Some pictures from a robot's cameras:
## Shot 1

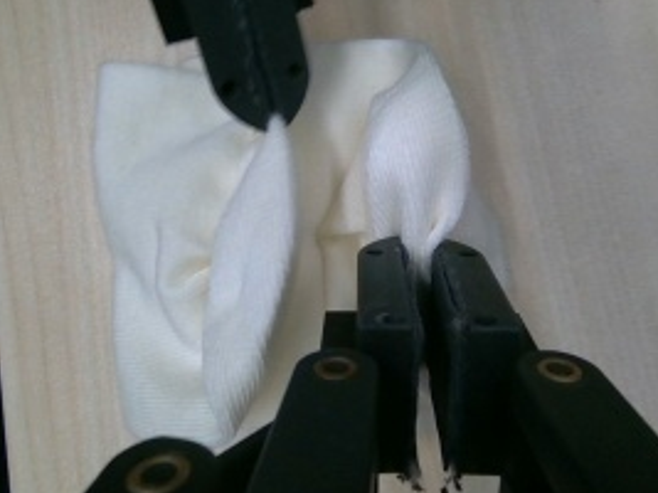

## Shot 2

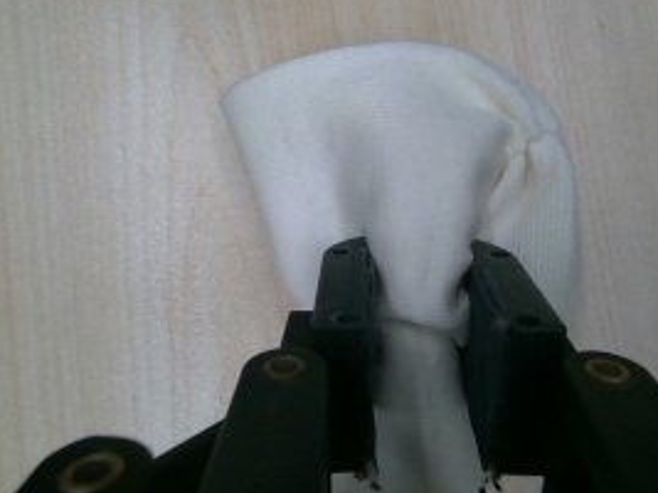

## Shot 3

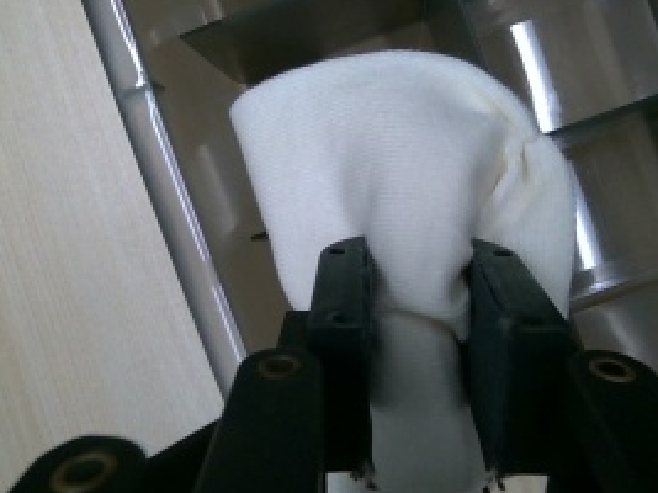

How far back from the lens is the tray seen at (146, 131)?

11.7 centimetres

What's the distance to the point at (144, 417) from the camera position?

20.4 centimetres

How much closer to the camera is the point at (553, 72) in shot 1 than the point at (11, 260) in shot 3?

7.5 centimetres

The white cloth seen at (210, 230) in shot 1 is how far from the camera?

10.2 centimetres

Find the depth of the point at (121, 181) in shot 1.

11.4 centimetres

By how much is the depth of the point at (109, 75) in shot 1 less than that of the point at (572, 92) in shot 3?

5.6 centimetres

